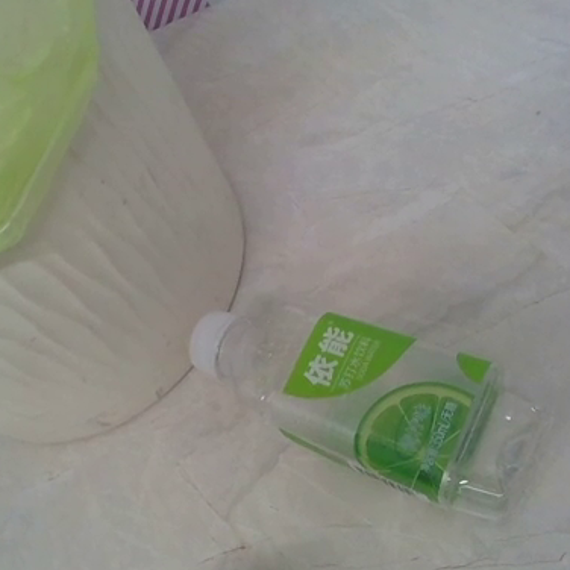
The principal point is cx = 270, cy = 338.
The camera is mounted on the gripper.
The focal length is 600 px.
[request] What is the 3D position of the lime-labelled bottle relative to the camera, given as x, y, z in m with axes x forward, y right, z up?
[reply] 0.219, 0.054, -0.029
[request] Could you estimate the x, y, z coordinates of the green label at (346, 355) relative to the camera? I'd like them in m, and the axes are x forward, y right, z up.
[reply] 0.240, 0.031, -0.007
